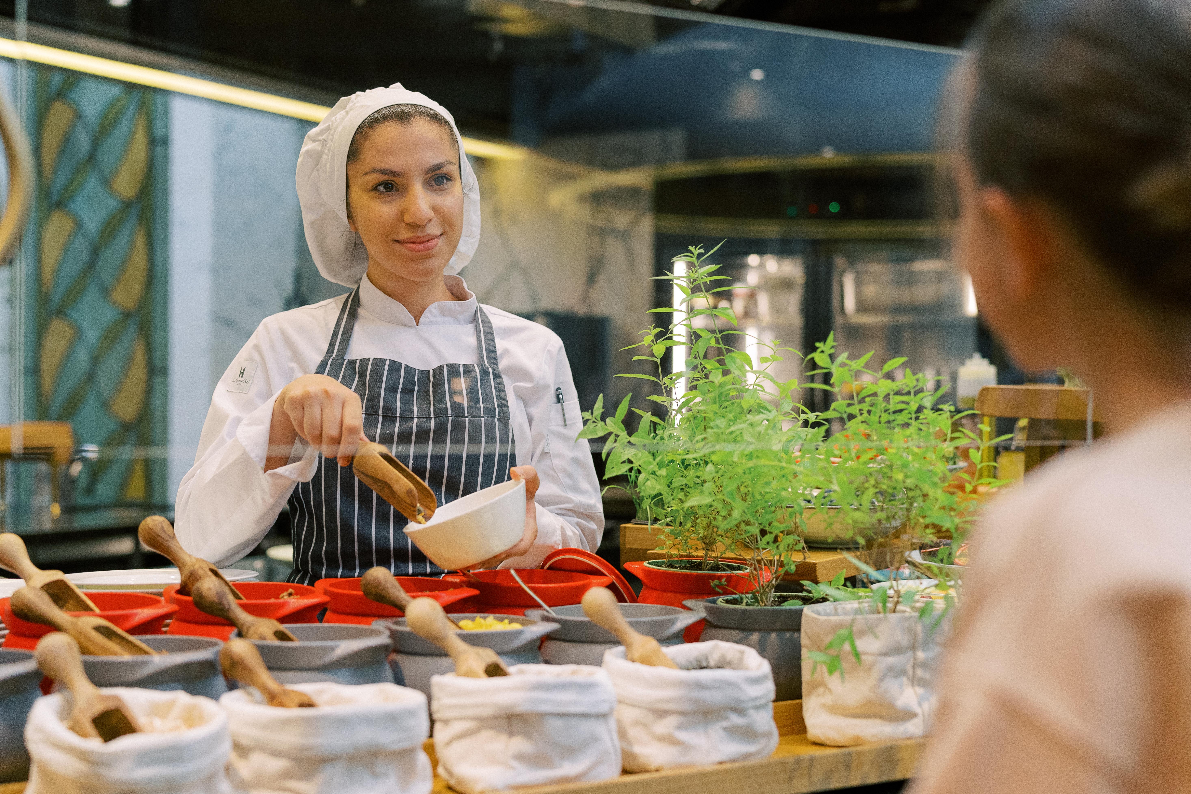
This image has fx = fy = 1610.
(1) Seen from the camera, which is farther off, the white chef hat or the grey ceramic bowl located at (473, 638)?
Solution: The white chef hat.
(2) what is the distance from camera to pixel (369, 333) minus the distance to pixel (888, 549)
Give it in m. No need to be exact.
Solution: 0.6 m.
(3) Is the white plate located at (145, 580) in excess of 0.9 m from the lens?
Solution: Yes.
(4) Tell me the distance from the viewpoint to the fabric storage basket located at (693, 706). Give it in m. No need to be exact.
Solution: 1.5 m.
(5) Please estimate how far the white chef hat located at (334, 183) lies from the fabric storage basket located at (693, 706). Give it in m. No need to be exact.
Solution: 1.1 m.
(6) Check: pixel (732, 624) nearer than 4 m to camera?
Solution: Yes.
